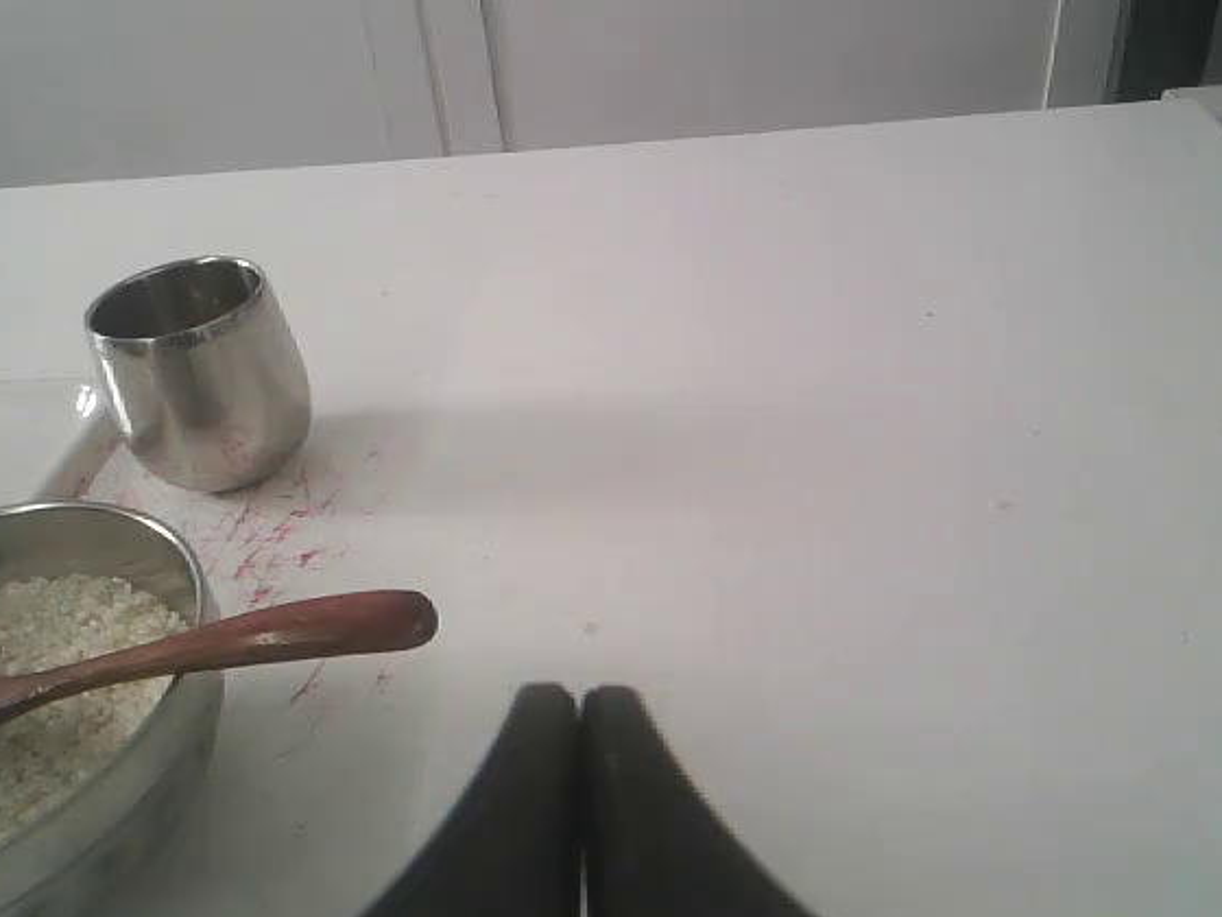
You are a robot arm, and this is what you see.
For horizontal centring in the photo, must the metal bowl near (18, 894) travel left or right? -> right
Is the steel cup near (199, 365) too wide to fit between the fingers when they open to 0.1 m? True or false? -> false
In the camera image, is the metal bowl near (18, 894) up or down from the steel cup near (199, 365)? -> down
